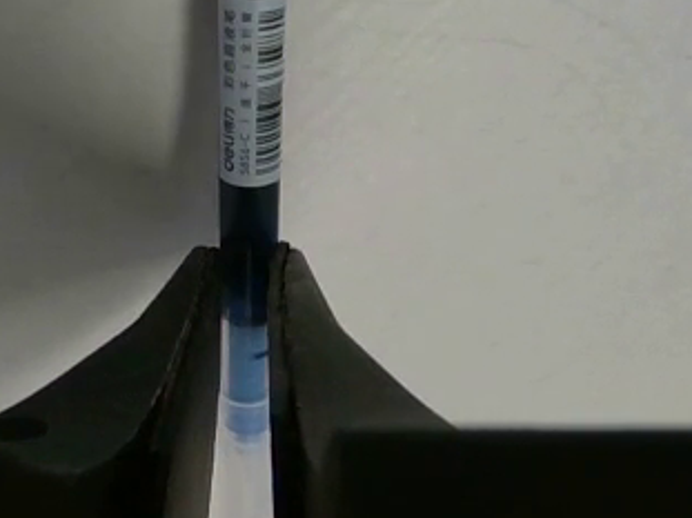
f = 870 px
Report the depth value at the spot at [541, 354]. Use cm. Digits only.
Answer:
23.6
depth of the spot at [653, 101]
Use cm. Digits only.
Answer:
18.8
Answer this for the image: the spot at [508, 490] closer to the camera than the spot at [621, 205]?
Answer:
yes
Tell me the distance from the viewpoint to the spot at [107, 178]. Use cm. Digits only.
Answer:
13.6
